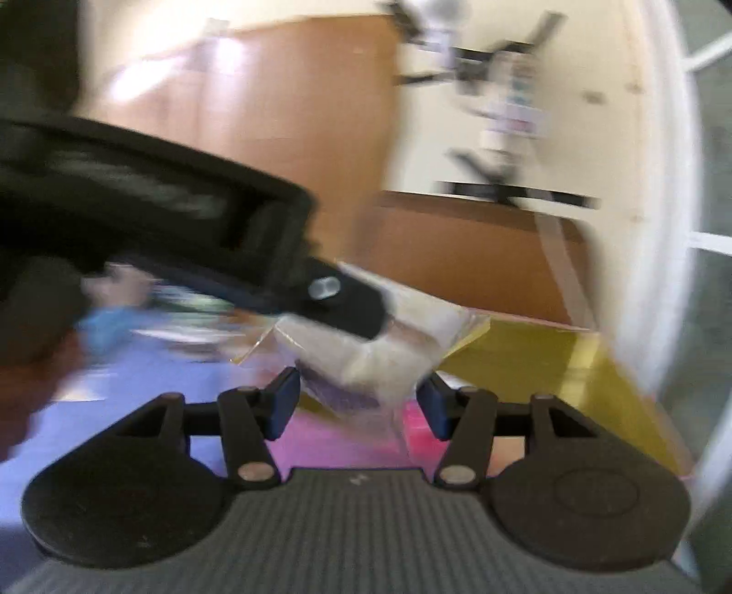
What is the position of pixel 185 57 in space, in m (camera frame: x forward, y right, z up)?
(0.531, -0.375, 0.515)

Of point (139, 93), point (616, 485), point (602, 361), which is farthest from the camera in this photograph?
point (139, 93)

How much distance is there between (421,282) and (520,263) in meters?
0.149

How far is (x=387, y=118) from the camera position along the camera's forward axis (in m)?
0.474

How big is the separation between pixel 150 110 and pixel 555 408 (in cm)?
84.9

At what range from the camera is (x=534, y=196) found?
0.452m

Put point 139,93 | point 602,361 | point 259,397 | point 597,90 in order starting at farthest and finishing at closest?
point 139,93
point 597,90
point 602,361
point 259,397

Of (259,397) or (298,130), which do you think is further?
(298,130)

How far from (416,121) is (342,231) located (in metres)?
0.212

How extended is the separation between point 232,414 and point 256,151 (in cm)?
56.4

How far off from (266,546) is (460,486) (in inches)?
1.42

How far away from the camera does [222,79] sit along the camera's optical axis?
1.713 feet

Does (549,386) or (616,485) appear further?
(549,386)

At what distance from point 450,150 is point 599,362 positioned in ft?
1.192

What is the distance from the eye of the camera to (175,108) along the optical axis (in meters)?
0.561

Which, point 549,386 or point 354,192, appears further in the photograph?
point 354,192

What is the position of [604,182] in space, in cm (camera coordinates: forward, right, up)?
(41.5, 38.8, 18.1)

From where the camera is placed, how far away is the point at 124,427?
0.213 feet

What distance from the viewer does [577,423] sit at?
2.73 inches

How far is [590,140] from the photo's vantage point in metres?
0.406

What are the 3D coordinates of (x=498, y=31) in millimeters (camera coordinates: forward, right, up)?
(399, 228, 434)

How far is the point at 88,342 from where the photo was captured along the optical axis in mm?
390

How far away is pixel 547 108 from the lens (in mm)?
413
